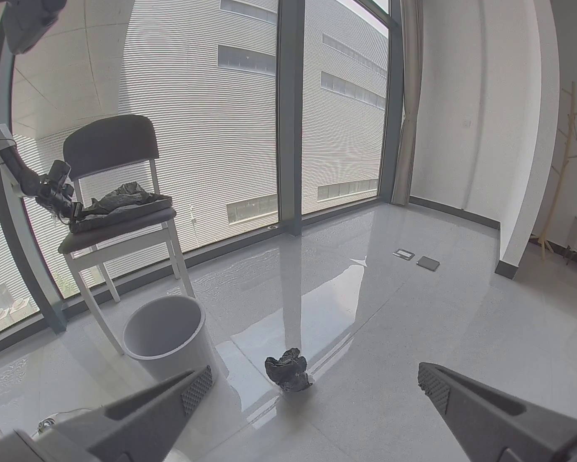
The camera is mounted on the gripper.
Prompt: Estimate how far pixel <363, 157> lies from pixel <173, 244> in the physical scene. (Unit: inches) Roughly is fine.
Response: 79

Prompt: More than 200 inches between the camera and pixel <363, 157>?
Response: no

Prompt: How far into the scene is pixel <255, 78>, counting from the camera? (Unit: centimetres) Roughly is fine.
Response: 120

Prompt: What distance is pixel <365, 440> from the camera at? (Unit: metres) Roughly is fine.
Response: 0.36

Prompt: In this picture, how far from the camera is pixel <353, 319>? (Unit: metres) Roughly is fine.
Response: 0.78

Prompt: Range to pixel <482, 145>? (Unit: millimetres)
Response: 1707

